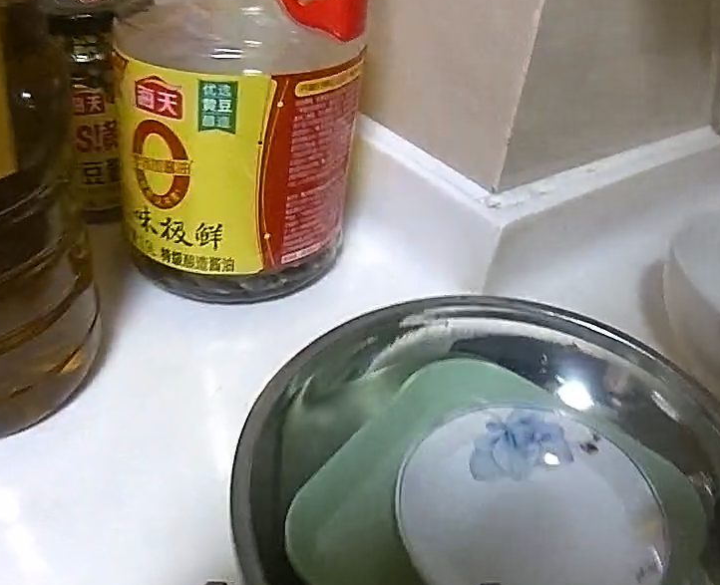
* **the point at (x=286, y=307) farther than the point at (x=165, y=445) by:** 7.3 centimeters
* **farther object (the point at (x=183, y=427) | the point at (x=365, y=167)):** the point at (x=365, y=167)
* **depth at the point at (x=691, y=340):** 31.6 centimeters
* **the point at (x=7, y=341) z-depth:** 24.8 centimeters
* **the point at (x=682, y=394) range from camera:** 28.8 centimeters
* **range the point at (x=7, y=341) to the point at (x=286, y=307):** 14.0 centimeters
